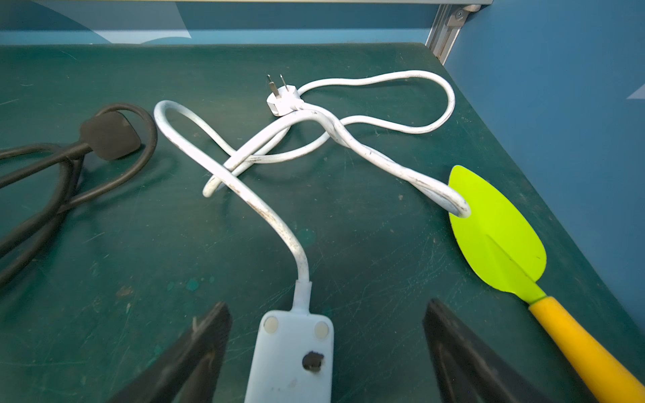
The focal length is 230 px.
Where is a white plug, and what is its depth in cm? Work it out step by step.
Position in the image: (283, 101)
Edges: (266, 100), (293, 86)
Apparent size = sqrt((293 - 266)^2 + (100 - 86)^2) = 30 px
Actual size ≈ 3.6 cm
Distance = focal length * actual size / apparent size = 230 * 3.6 / 30 = 27.6 cm
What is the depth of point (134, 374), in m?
0.136
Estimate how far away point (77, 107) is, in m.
0.257
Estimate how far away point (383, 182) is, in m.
0.225
